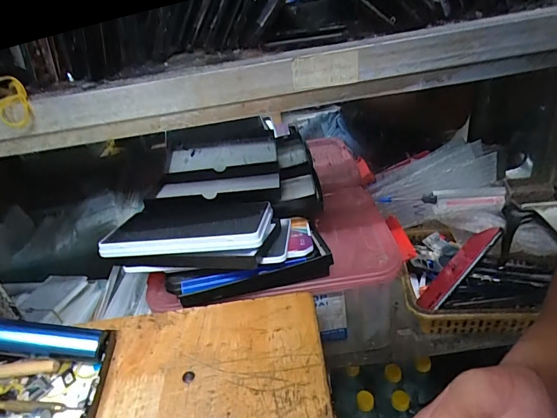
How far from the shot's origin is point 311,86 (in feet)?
0.97

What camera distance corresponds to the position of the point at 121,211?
0.73m

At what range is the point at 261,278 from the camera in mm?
429

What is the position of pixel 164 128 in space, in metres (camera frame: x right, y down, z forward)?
(-0.089, -0.063, 0.309)

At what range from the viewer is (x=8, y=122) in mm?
295

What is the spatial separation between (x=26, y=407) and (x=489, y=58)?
1.481ft

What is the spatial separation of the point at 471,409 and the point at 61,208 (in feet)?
2.58

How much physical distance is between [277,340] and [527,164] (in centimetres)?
53.9

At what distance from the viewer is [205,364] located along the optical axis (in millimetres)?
347

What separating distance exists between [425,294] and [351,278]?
0.20 m

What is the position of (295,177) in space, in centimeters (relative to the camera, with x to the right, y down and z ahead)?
(2.5, -4.5, 57.5)

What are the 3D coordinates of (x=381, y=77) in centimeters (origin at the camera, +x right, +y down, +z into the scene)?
(7.6, -9.7, 29.2)

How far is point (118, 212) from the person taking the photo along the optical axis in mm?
707

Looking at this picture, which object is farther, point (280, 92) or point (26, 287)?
point (26, 287)

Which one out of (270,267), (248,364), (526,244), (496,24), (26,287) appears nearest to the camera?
(496,24)

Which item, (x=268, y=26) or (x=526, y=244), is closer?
(x=268, y=26)

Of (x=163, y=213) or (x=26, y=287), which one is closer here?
(x=163, y=213)

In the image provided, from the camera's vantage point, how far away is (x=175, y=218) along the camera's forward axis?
0.47 metres

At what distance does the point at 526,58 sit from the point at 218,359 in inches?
13.45

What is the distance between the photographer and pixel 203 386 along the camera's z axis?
0.33 meters

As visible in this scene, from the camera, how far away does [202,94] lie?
29.3 centimetres

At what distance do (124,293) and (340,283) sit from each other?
0.31 m

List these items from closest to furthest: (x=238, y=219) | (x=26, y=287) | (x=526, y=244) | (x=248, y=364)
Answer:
1. (x=248, y=364)
2. (x=238, y=219)
3. (x=526, y=244)
4. (x=26, y=287)
